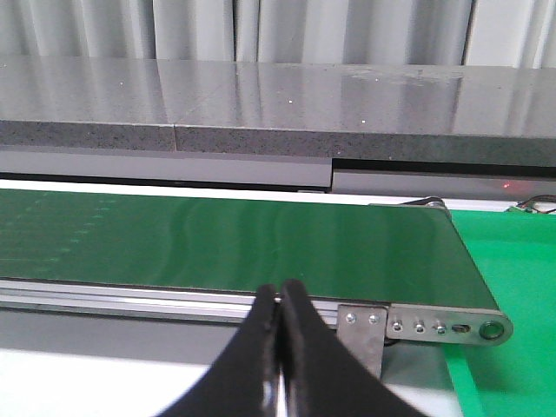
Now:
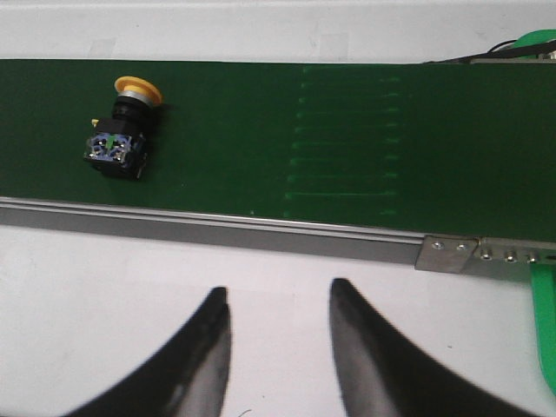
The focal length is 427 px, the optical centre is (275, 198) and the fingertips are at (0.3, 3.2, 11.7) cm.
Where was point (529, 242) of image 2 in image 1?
[432, 307]
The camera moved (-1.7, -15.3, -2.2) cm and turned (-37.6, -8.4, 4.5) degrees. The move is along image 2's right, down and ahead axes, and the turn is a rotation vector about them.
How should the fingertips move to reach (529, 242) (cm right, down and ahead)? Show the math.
In image 1: (432, 307)
Lens distortion: small
Corrected for the turn = (432, 307) rotated by (37.6, 8.4, -4.5) degrees = (520, -7)
Disparity in y = -7 − 242 = -249 px
Pixels from centre = -7 − 198 = -205 px
Depth = (focal length × move down − pixels from centre × move ahead) / disparity = (427 × (-15.3) − (-205) × (-2.2)) / (-249) = (-6533.1 − 451) / (-249) = -6984.1 / (-249) = 28.0 cm
Right of the camera ≈ 16.5 cm
Down from the camera ≈ 2.9 cm
From the fingertips = (right, down, depth) − fingertips = (16.5, 2.9, 28.0) − (0.3, 3.2, 11.7) = (16.2, -0.3, 16.3) cm
Between the fingers? no
